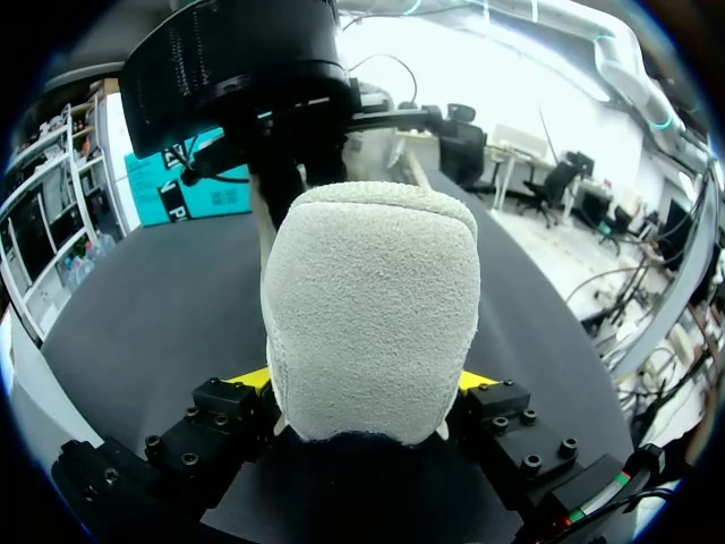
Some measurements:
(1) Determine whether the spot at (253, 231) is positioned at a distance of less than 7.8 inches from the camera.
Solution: no
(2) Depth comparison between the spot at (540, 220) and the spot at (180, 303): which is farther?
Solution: Of the two, the spot at (540, 220) and the spot at (180, 303), the farther is the spot at (540, 220).
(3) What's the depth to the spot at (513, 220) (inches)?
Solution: The spot at (513, 220) is at a depth of 94.4 inches.
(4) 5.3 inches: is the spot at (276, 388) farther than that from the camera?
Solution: no
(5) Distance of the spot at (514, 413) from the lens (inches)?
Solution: The spot at (514, 413) sits 2.4 inches from the camera.
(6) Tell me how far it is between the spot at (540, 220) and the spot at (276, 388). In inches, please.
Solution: Between the spot at (540, 220) and the spot at (276, 388), the distance is 140.9 inches.
